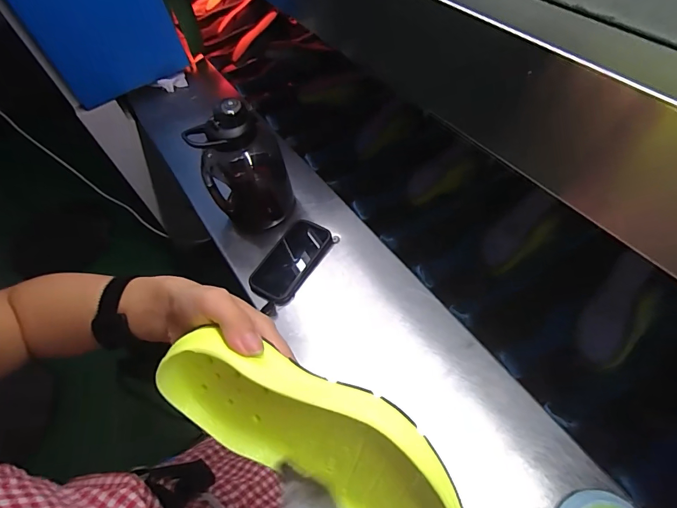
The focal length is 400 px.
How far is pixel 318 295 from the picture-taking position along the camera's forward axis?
0.64 meters

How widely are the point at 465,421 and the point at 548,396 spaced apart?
0.14 m

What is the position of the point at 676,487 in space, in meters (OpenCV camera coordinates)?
(0.452, 0.312, 0.535)

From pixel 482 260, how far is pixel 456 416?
28.4cm

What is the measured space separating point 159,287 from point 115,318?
0.04 m

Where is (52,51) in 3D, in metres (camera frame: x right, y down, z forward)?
(-0.905, -0.640, 1.266)

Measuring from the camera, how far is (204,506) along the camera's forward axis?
37.7 cm

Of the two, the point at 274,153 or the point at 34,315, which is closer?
the point at 34,315

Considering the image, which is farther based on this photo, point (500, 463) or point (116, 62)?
point (116, 62)

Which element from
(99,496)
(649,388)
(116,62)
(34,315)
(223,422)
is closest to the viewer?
(223,422)

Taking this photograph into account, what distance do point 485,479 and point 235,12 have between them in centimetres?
149.8

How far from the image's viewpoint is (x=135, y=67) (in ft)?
4.12

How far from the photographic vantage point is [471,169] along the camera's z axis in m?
0.77

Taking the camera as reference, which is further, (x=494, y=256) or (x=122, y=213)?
(x=122, y=213)

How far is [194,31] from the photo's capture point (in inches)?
51.77

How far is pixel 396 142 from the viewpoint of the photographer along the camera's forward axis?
2.813ft

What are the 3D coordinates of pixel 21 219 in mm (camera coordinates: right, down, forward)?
(-1653, -178, 2087)

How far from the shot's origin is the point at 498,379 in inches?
21.15

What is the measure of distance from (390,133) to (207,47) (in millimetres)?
840

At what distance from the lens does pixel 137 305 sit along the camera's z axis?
327 mm

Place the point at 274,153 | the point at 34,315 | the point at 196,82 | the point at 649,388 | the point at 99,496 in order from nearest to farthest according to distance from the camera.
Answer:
the point at 99,496 < the point at 34,315 < the point at 649,388 < the point at 274,153 < the point at 196,82

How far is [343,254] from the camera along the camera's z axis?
686 mm

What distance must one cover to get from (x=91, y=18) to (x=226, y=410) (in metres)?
1.37
